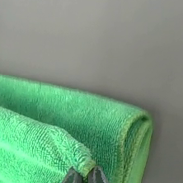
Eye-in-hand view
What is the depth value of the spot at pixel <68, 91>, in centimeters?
That's 18.5 centimeters.
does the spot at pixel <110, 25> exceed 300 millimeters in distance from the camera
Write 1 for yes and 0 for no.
0
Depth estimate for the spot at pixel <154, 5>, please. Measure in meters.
0.206 meters, roughly.
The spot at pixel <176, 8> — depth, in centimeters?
Roughly 19.9 centimeters from the viewpoint.
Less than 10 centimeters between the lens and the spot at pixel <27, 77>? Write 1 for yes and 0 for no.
0
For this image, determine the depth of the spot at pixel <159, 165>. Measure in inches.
About 7.3 inches.
